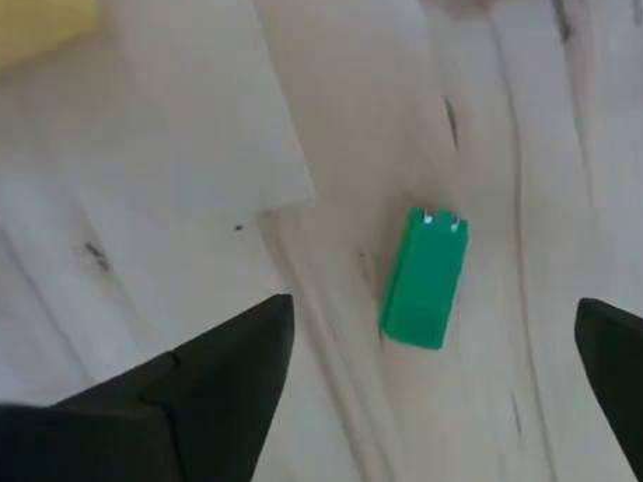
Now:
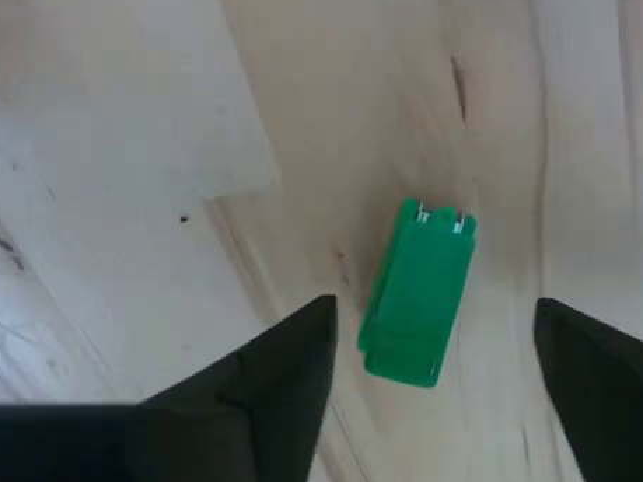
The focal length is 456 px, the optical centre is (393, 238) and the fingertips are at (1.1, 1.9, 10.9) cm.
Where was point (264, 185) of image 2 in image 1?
[303, 201]
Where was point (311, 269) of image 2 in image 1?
[338, 267]
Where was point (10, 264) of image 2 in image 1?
[97, 266]
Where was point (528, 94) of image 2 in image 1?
[504, 127]
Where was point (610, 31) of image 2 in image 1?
[562, 80]
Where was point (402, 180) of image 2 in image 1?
[409, 193]
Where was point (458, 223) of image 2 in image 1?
[454, 224]
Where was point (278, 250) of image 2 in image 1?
[311, 251]
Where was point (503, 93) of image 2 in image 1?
[485, 126]
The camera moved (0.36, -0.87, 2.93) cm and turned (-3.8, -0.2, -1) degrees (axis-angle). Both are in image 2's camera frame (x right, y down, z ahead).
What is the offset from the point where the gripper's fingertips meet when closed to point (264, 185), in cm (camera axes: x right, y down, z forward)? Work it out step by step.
Same point in image 1: (303, 201)
Lens distortion: small
Corrected for the turn = (303, 201) rotated by (3.8, 0.2, 1) degrees = (305, 169)
Parallax in x = 305 - 264 = 41 px
Pixels from centre = 305 - 393 = -88 px
Depth = (focal length × move right - pixels from centre × move ahead) / parallax = (456 × 0.36 - (-88) × 2.93) / 41 = (164.16 - (-257.84)) / 41 = 422 / 41 = 10.3 cm
Right of the camera = (x - centre x) × depth / focal length = (264 - 393) × 10.3 / 456 = -2.9 cm
Down from the camera = (y - centre y) × depth / focal length = (185 - 238) × 10.3 / 456 = -1.2 cm
Offset = (right, down, depth) - fingertips = (-2.9, -1.2, 10.3) - (1.1, 1.9, 10.9) = (-4.0, -3.1, -0.6) cm
Between the fingers? no
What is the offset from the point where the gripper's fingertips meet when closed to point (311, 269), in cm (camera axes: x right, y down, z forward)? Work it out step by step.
Same point in image 1: (338, 267)
Lens distortion: small
Corrected for the turn = (338, 267) rotated by (3.8, 0.2, 1) degrees = (339, 236)
Parallax in y = 236 - 269 = -33 px
Pixels from centre = 236 - 238 = -2 px
Depth = (focal length × move down - pixels from centre × move ahead) / parallax = (456 × (-0.87) - (-2) × 2.93) / (-33) = (-396.72 - (-5.86)) / (-33) = -390.86 / (-33) = 11.8 cm
Right of the camera = (x - centre x) × depth / focal length = (311 - 393) × 11.8 / 456 = -2.1 cm
Down from the camera = (y - centre y) × depth / focal length = (269 - 238) × 11.8 / 456 = 0.8 cm
Offset = (right, down, depth) - fingertips = (-2.1, 0.8, 11.8) - (1.1, 1.9, 10.9) = (-3.2, -1.1, 0.9) cm
Between the fingers? maybe
